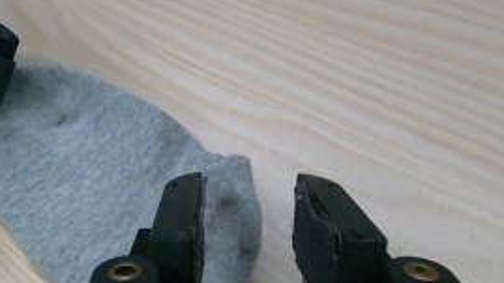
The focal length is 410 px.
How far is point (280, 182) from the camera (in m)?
0.162
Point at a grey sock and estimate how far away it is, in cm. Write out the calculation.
Pixel: (74, 154)
Opposite edges: (55, 281), (177, 124)
Size in the image = sqrt((177 - 55)**2 + (281 - 124)**2) = 199 px
Real size ~ 7.7 cm
Depth = focal length * real size / size in the image = 410 * 7.7 / 199 = 15.9 cm
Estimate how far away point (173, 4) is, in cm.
22.6
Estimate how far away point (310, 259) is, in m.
0.082
